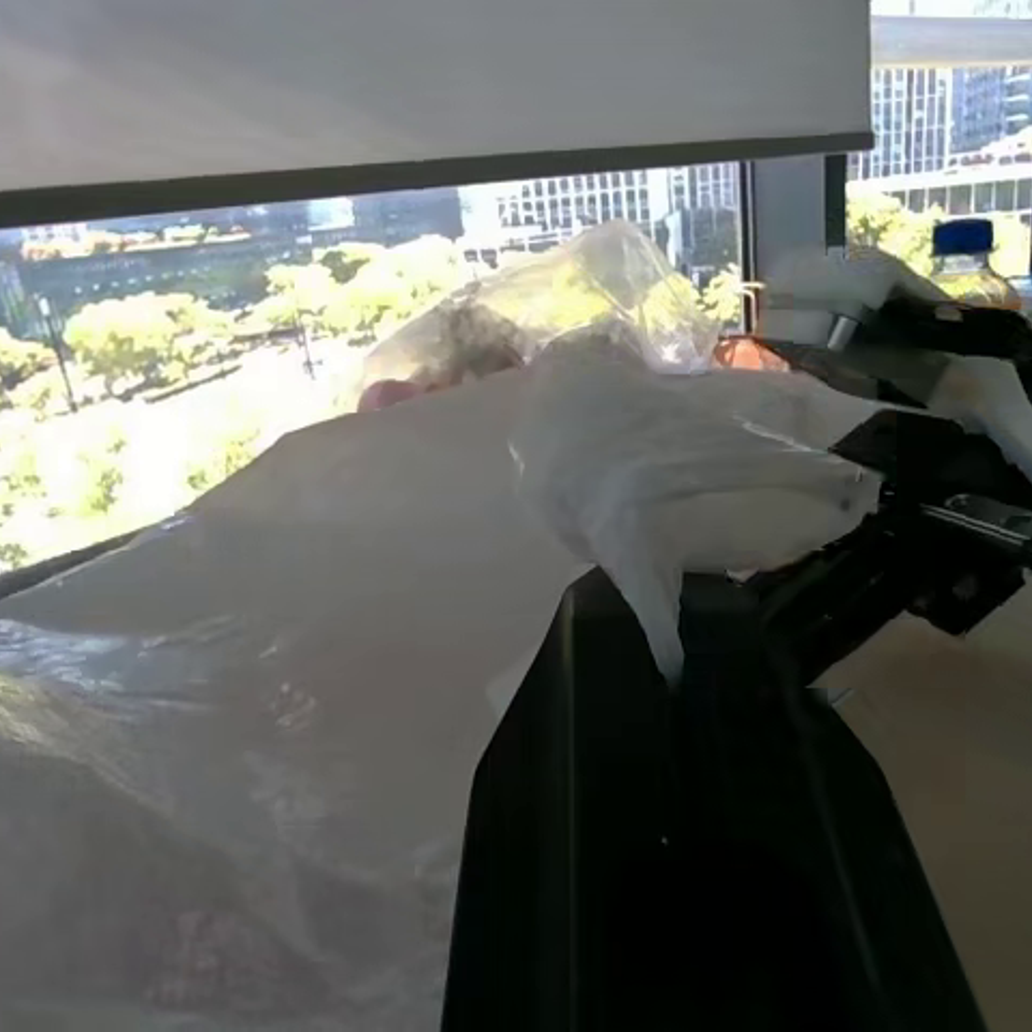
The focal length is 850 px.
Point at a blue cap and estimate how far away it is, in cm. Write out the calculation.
Position in the image: (966, 235)
Edge pixels: (934, 237), (992, 237)
Size in the image = 992 - 934 = 58 px
Actual size ≈ 3.4 cm
Depth = focal length × actual size / size in the image = 850 × 3.4 / 58 = 49.8 cm
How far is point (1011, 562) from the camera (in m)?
0.202
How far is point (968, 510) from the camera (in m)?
0.208
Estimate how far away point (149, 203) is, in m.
0.711
